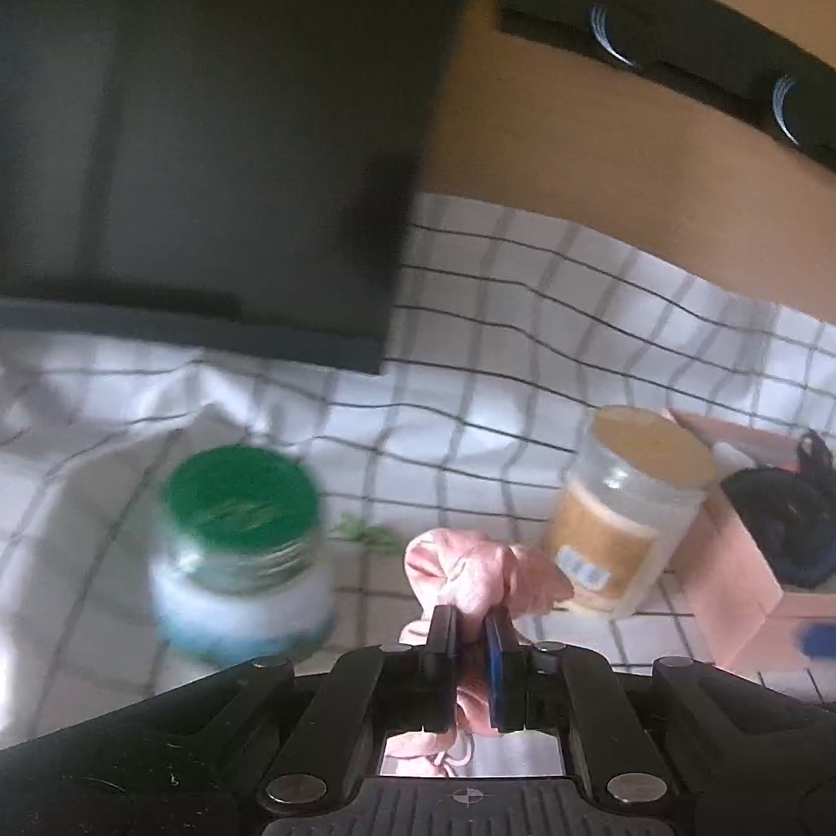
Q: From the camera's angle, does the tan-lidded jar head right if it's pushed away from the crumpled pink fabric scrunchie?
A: Yes.
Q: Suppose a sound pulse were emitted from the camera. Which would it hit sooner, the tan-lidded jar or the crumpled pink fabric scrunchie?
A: The crumpled pink fabric scrunchie.
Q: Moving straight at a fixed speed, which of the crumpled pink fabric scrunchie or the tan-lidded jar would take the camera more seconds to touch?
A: The tan-lidded jar.
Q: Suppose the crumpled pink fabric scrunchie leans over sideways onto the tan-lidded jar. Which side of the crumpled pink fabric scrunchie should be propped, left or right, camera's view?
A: Right.
